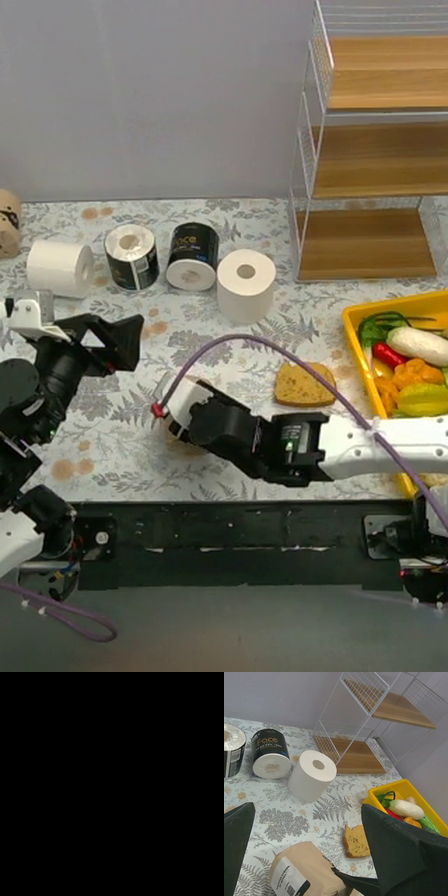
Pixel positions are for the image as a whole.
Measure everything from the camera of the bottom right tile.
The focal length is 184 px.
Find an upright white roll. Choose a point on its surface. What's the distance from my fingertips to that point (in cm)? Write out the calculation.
Where the fingertips would meet: at (307, 808), depth: about 14.9 cm
Upright white roll: at (311, 775), depth: about 45.6 cm
Ahead = object depth - fingertip depth = 45.6 - 14.9 = 30.7 cm
Right of the fingertips: about 0.9 cm
Down from the fingertips: about -4.4 cm
Distance = sqrt(ahead^2 + right^2 + down^2) = sqrt(30.7^2 + 0.9^2 + (-4.4)^2) = 31.0 cm
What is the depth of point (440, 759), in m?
0.729
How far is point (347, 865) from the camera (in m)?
0.459
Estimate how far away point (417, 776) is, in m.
0.811
